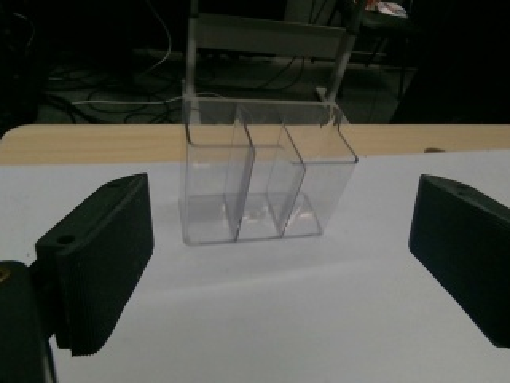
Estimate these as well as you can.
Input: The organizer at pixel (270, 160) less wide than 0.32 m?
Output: Yes.
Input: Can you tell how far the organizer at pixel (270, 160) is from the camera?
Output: 239 mm.
